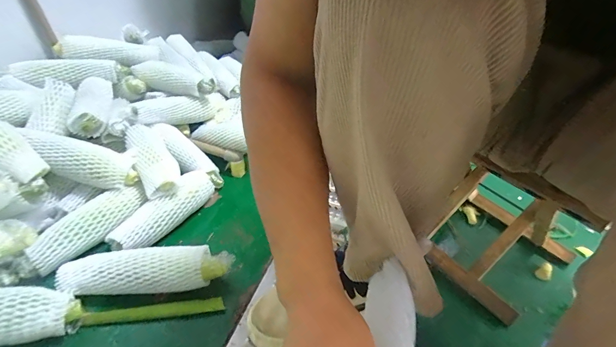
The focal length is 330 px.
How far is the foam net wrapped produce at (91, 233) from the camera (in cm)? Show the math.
Opposite edges: (29, 261), (143, 190)
True span ~ 23.4 cm
Span in pixels = sqrt((143 - 29)**2 + (261 - 190)**2) = 134 px
Depth = focal length * true span / span in pixels = 330 * 23.4 / 134 = 57.6 cm
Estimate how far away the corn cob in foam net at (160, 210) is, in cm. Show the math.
Opposite edges: (111, 250), (210, 176)
True span ~ 23.6 cm
Span in pixels = sqrt((210 - 111)**2 + (250 - 176)**2) = 124 px
Depth = focal length * true span / span in pixels = 330 * 23.6 / 124 = 62.8 cm
